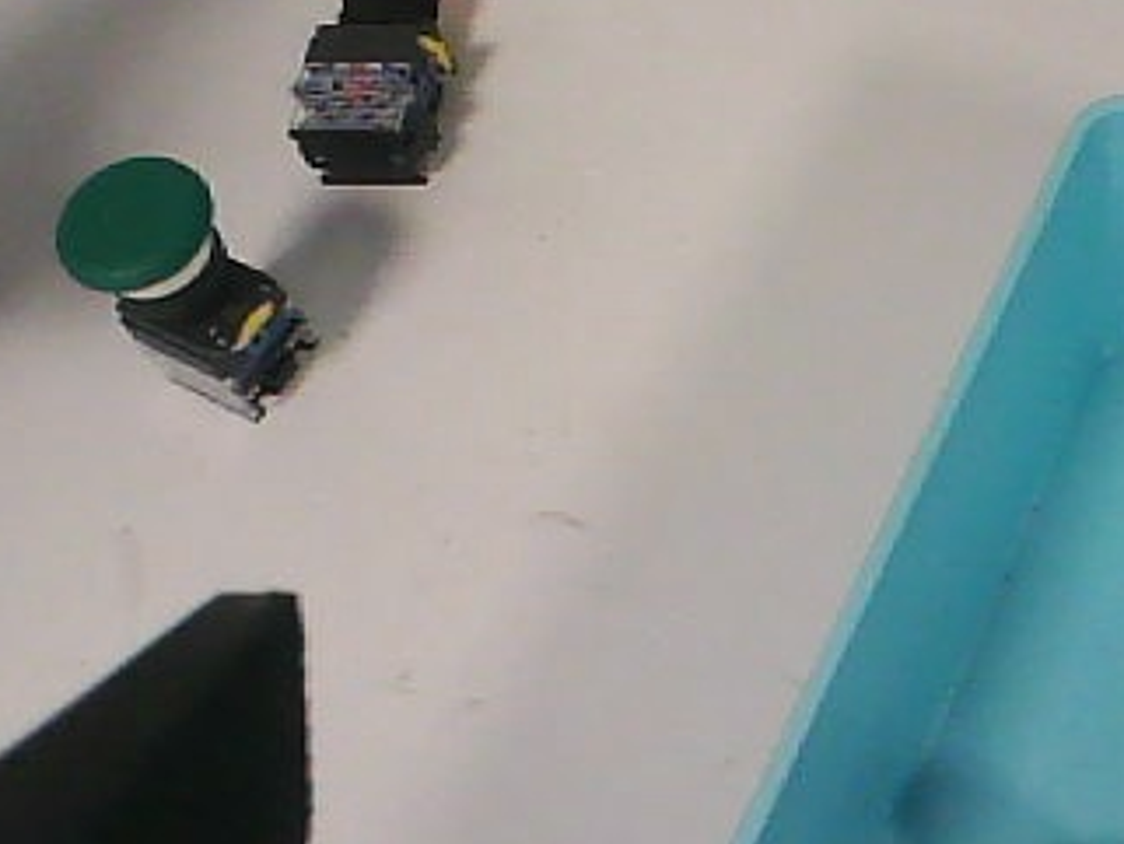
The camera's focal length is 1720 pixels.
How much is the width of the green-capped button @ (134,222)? 3.9 centimetres.
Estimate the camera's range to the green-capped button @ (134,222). 42.6 centimetres.
